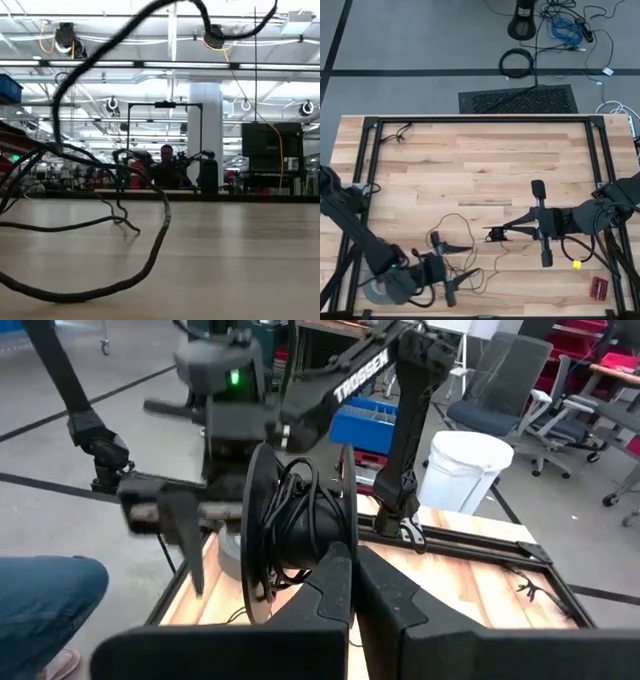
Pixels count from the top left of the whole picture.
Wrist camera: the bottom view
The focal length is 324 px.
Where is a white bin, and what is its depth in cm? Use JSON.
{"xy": [460, 470], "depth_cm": 171.9}
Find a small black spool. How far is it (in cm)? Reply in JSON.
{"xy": [290, 524], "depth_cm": 12.0}
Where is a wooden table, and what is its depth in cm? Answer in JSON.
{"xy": [470, 590], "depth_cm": 63.5}
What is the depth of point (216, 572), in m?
0.566
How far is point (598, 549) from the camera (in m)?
2.280
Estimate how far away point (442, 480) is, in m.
1.811
